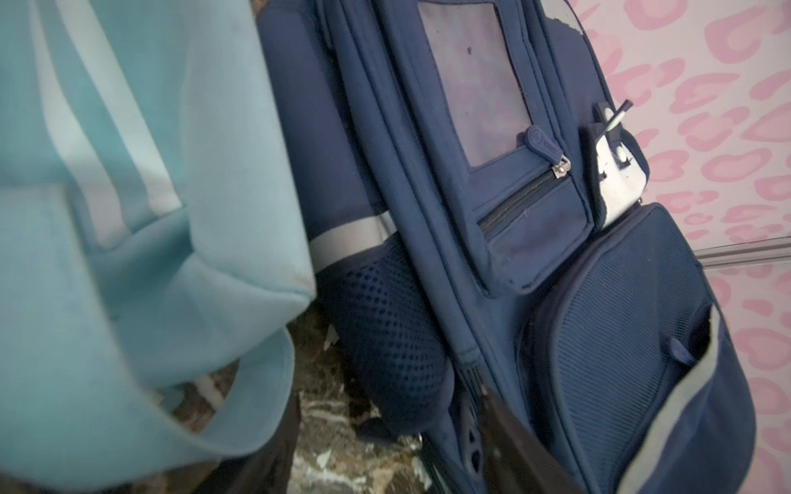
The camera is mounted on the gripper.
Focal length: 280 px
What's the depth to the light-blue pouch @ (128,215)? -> 76 millimetres
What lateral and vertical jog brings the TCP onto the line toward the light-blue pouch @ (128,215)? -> Left by 70 millimetres, up by 61 millimetres
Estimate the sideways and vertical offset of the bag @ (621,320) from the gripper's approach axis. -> Right by 150 millimetres, down by 29 millimetres
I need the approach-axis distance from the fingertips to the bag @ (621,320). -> 73 millimetres
